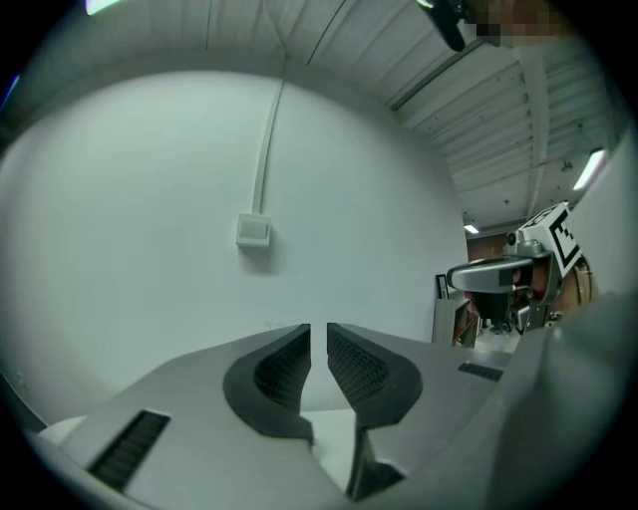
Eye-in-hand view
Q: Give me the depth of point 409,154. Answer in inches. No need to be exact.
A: Roughly 34 in.
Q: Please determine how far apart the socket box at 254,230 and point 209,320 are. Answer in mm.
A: I get 269 mm.
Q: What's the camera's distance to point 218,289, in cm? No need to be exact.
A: Close to 35 cm.
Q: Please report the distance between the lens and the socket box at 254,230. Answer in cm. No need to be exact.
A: Estimated at 37 cm.
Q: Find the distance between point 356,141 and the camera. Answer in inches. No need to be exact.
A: Close to 25 in.
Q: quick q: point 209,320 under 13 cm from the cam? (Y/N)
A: N
